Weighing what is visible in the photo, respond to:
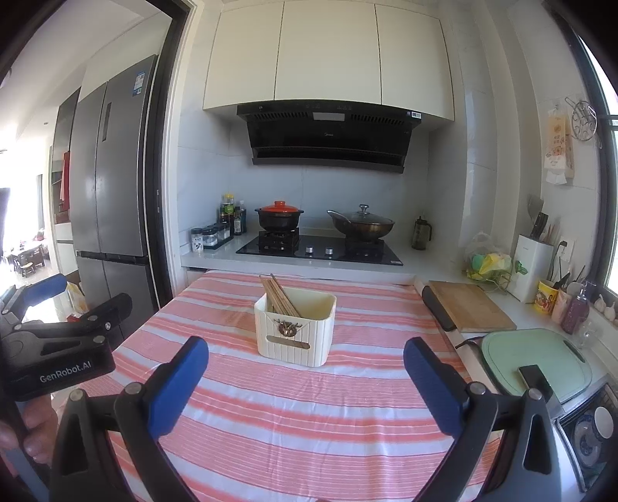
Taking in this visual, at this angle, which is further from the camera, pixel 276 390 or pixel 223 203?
pixel 223 203

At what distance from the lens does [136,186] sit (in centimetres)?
83.3

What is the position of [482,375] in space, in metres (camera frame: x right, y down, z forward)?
(0.371, 0.226, 0.354)

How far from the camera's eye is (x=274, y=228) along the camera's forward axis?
3.778 feet

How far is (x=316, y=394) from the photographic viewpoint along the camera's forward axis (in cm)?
40.8

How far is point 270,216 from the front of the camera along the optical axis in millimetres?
1119

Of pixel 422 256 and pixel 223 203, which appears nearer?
pixel 422 256

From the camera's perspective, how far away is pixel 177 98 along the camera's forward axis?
0.705 meters

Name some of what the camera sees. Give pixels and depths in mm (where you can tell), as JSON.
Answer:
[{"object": "green mat", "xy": [538, 360]}, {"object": "wooden cutting board", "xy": [469, 305], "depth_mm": 588}]

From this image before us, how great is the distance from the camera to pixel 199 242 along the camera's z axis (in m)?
1.020

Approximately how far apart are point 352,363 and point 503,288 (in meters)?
0.771

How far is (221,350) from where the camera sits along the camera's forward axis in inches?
20.03

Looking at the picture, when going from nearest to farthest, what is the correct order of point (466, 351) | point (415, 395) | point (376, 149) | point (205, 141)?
point (415, 395), point (466, 351), point (205, 141), point (376, 149)

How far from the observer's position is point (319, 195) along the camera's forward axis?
138.4 cm

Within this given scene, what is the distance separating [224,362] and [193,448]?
0.225 meters

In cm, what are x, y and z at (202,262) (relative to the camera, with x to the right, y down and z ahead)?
(-45.0, -2.1, 97.7)

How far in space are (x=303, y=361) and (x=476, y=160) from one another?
1.056 metres

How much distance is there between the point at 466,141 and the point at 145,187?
4.632ft
